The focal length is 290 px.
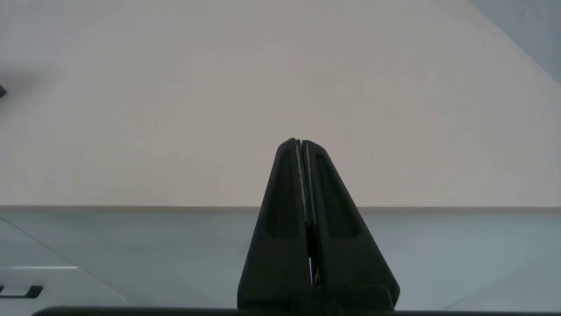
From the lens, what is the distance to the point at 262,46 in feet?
1.660

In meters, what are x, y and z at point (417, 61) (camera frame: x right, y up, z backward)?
(0.235, 0.165, -0.487)

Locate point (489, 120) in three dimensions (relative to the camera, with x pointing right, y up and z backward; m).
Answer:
(0.287, 0.051, -0.391)

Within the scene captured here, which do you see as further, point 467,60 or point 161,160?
point 467,60

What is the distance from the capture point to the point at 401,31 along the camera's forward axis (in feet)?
1.815

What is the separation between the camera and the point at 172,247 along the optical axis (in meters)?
0.416

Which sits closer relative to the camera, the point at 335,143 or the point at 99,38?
the point at 335,143

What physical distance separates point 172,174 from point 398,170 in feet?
0.858

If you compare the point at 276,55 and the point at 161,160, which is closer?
the point at 161,160

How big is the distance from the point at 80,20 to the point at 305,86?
479 mm

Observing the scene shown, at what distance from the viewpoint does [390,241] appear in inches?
14.65

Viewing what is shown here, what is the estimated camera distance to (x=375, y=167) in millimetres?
339

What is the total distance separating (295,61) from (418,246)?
0.337 meters

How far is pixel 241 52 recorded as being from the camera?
1.621ft

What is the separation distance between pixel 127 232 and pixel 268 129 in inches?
8.89

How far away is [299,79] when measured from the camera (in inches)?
17.57

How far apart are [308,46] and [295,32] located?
0.181ft

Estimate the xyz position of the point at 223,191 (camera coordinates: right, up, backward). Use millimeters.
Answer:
(-61, -37, -314)

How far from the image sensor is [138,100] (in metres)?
0.405

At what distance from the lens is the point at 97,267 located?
1.670ft

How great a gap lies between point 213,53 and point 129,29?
0.631 ft
